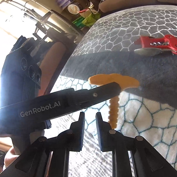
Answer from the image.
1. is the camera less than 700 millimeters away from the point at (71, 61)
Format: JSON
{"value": true}
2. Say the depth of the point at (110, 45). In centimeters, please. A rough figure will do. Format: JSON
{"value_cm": 22}
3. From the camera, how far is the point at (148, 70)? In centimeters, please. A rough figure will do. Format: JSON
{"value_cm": 13}
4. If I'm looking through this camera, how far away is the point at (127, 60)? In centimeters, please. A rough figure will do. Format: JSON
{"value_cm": 17}
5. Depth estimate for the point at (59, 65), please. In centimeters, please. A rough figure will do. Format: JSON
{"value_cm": 79}
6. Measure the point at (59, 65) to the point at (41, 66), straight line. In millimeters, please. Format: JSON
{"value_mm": 177}
